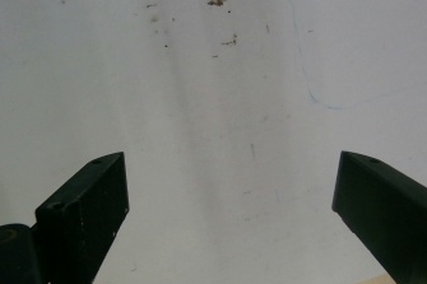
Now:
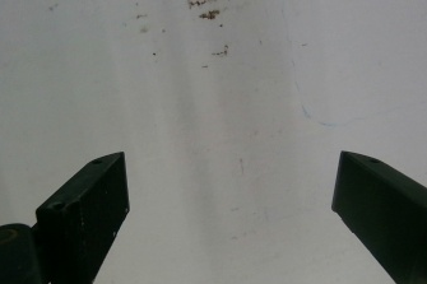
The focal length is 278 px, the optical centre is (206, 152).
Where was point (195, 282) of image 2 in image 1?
[211, 262]
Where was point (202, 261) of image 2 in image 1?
[216, 243]
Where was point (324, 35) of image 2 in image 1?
[330, 19]
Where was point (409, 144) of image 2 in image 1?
[412, 124]
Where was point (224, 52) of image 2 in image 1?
[234, 42]
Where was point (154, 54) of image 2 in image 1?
[166, 45]
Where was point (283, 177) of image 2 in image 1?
[292, 160]
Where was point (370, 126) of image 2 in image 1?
[374, 108]
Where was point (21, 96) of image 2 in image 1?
[36, 90]
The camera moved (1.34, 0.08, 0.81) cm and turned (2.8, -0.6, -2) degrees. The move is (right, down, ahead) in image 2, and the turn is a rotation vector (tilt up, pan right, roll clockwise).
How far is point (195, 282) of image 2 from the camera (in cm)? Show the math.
Match in image 1: (211, 262)
Lens distortion: small
Without the rotation = (211, 262) rotated by (-2.8, 0.6, 2) degrees = (210, 278)
Disparity in x = 210 - 195 = 15 px
Pixels from centre = 210 - 206 = 4 px
Depth = (focal length * move right - pixels from centre * move ahead) / disparity = (278 * 1.34 - 4 * 0.81) / 15 = (372.52 - 3.24) / 15 = 369.28 / 15 = 24.6 cm
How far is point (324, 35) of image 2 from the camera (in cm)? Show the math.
Match in image 1: (330, 19)
Lens distortion: small
Without the rotation = (330, 19) rotated by (-2.8, 0.6, 2) degrees = (335, 39)
Disparity in x = 335 - 324 = 11 px
Pixels from centre = 335 - 206 = 129 px
Depth = (focal length * move right - pixels from centre * move ahead) / disparity = (278 * 1.34 - 129 * 0.81) / 11 = (372.52 - 104.49) / 11 = 268.03 / 11 = 24.4 cm
